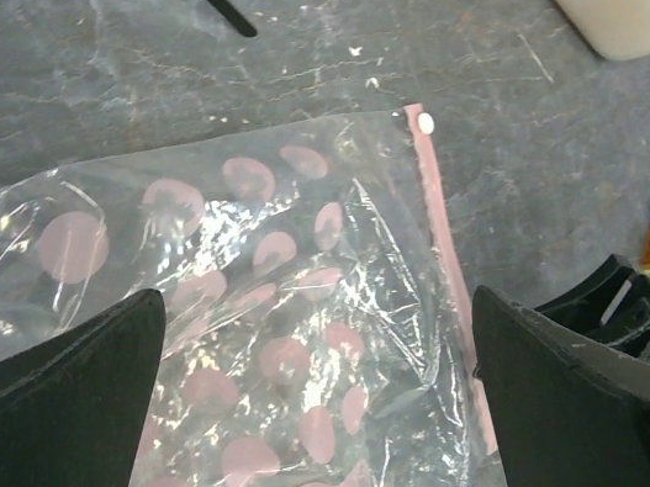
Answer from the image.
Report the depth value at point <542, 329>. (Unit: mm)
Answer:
Maybe 108 millimetres.
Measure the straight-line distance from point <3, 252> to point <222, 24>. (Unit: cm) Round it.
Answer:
Roughly 17 centimetres in a straight line.
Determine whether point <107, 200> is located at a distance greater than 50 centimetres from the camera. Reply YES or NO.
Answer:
NO
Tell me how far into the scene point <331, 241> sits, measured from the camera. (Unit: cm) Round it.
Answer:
34 centimetres or so.
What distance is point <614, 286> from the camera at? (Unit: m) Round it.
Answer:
0.37 metres, roughly.
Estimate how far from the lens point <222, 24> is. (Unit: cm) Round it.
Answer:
30 centimetres.
